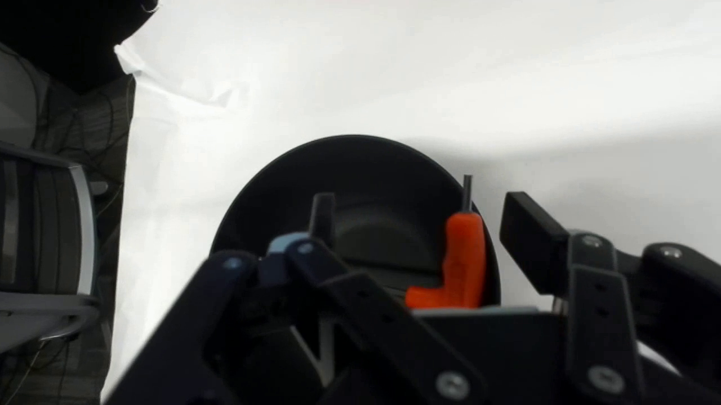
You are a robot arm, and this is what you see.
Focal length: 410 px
- more distant of the spot at pixel column 446, row 140 / the spot at pixel column 400, row 154: The spot at pixel column 446, row 140.
- the bowl near column 355, row 160 distance from the spot at pixel column 481, row 342: 20.9 cm.
- depth to the bowl near column 355, row 160: 28.5 cm.
- the spot at pixel column 446, row 140 distance from the spot at pixel column 288, row 81: 17.2 cm.
- larger camera distance the spot at pixel column 116, row 28 or the spot at pixel column 288, row 81: The spot at pixel column 116, row 28.
- nearer of the spot at pixel column 213, row 296 and the spot at pixel column 45, row 315: The spot at pixel column 213, row 296.
- depth at the spot at pixel column 481, row 342: 8.7 cm.
